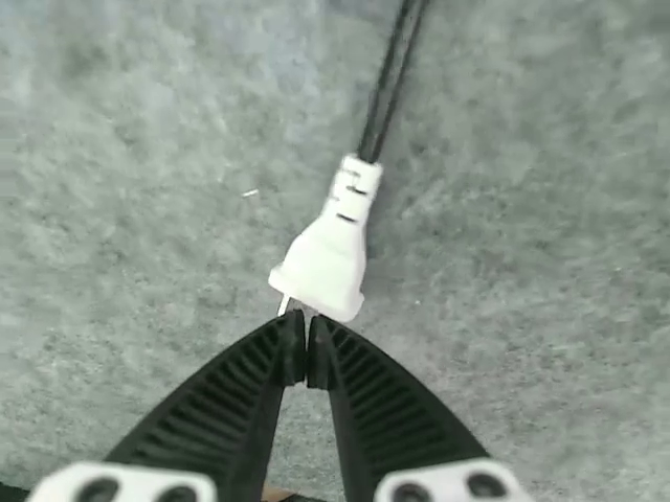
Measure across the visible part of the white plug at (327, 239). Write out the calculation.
True size ≈ 4.0 cm
Edges: (311, 307), (349, 154)
Size in pixels = √((349 - 311)² + (307 - 154)²) = 158 px
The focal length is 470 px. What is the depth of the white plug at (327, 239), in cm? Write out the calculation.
Distance from the camera = focal length · true size / size in pixels = 470 · 4.0 / 158 = 11.9 cm
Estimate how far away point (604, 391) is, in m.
0.15
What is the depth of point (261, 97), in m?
0.10
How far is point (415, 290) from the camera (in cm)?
13.1
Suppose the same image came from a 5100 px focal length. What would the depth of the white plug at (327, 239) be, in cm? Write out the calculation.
Distance from the camera = focal length · true size / size in pixels = 5100 · 4.0 / 158 = 129.1 cm
